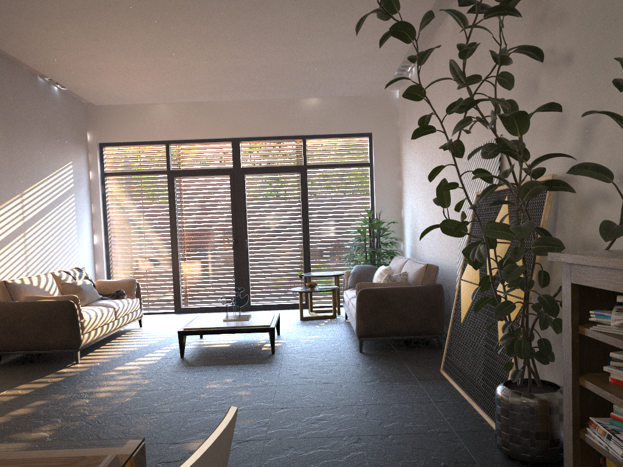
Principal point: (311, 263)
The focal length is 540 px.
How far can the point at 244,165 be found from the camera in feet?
29.8

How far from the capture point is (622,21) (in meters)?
2.63

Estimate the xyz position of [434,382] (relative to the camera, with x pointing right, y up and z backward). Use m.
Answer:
(1.03, -1.00, -4.54)

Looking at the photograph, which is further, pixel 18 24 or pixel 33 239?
pixel 33 239

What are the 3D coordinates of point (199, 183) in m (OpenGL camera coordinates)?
(-1.89, 1.34, -9.09)

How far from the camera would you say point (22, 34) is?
548 cm

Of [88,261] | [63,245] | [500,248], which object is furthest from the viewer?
[88,261]

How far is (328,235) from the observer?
916cm

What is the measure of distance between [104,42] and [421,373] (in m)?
4.76

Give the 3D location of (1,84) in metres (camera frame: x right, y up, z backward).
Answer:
(-3.68, 2.12, -6.39)

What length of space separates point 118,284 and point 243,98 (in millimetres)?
3429

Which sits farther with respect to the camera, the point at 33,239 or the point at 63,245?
the point at 63,245

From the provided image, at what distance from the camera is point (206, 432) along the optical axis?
3579mm

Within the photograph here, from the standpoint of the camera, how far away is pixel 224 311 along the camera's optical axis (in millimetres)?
9152

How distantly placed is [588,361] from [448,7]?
4.35 metres

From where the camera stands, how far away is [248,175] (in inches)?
358

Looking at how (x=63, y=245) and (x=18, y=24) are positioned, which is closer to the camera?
(x=18, y=24)

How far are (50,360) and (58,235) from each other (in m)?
2.40

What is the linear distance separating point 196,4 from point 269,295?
5199 mm

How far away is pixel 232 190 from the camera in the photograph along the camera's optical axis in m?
9.02

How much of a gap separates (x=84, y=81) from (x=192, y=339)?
373cm

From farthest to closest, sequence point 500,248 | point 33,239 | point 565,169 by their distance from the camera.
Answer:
1. point 33,239
2. point 500,248
3. point 565,169

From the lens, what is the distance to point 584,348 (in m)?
2.45
